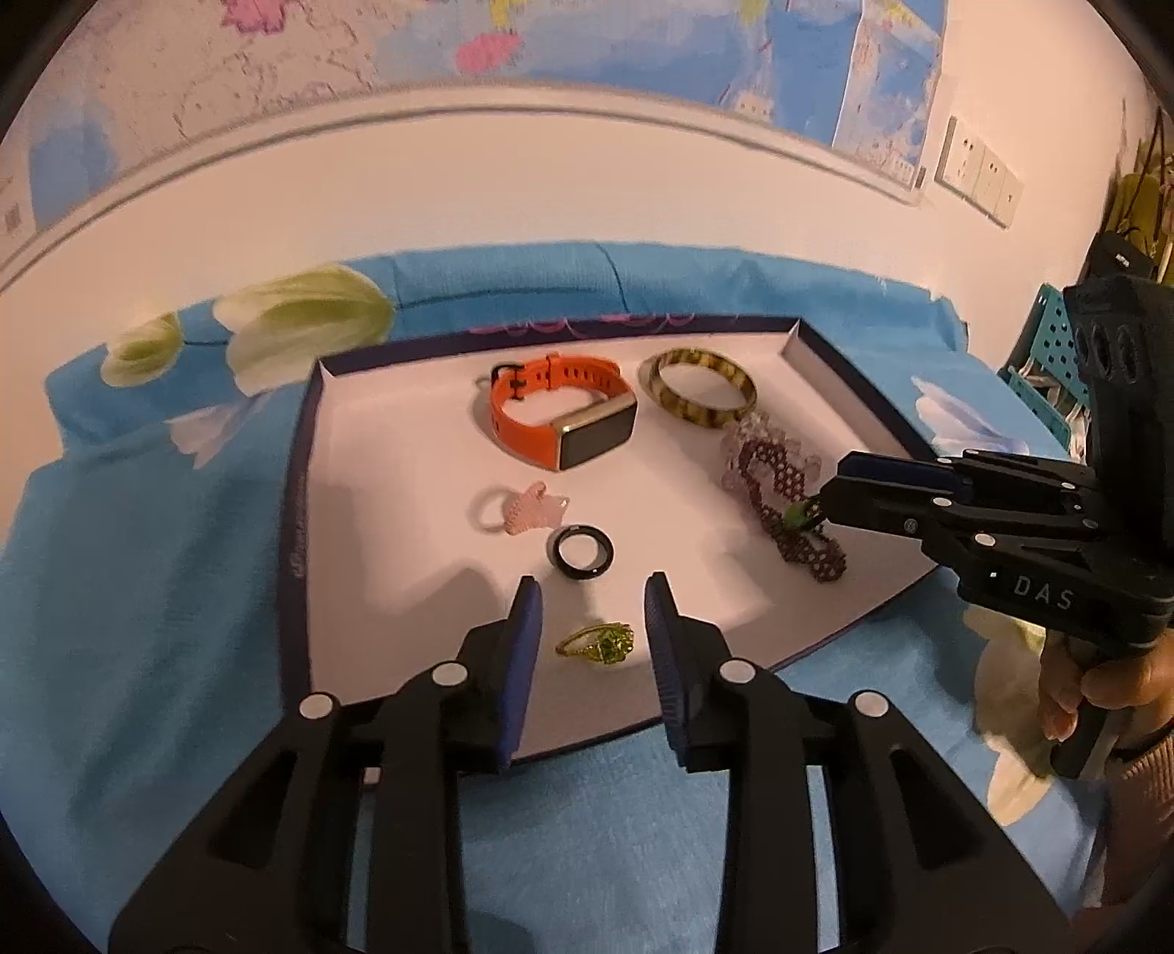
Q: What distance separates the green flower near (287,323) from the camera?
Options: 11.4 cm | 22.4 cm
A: 22.4 cm
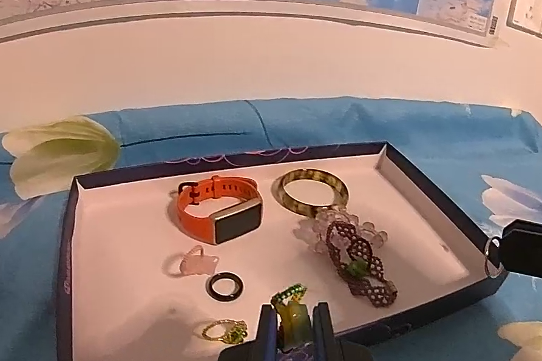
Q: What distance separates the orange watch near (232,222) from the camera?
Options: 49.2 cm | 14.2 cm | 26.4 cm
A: 26.4 cm
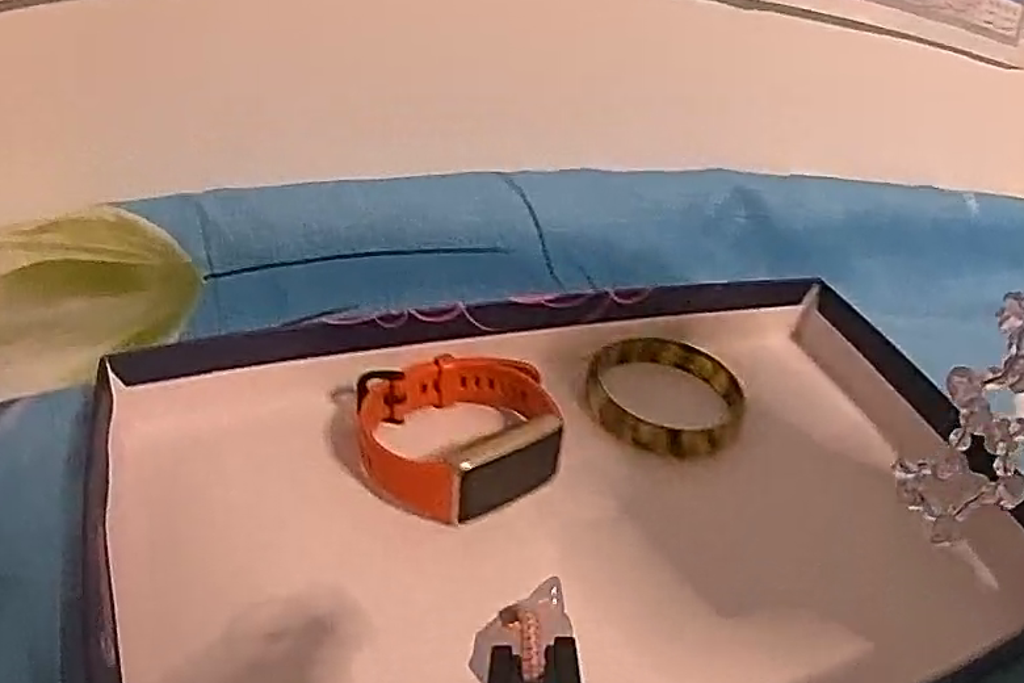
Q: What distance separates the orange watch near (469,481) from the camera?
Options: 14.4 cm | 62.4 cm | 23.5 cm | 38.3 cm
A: 23.5 cm
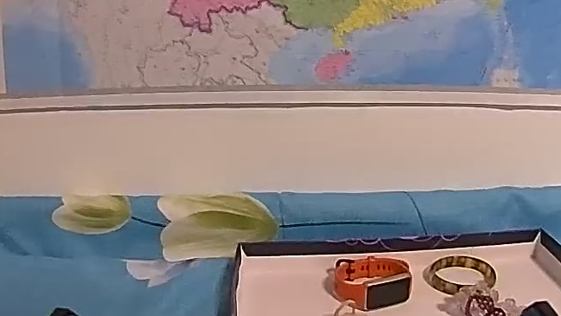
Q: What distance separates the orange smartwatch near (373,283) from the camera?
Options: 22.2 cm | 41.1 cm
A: 41.1 cm
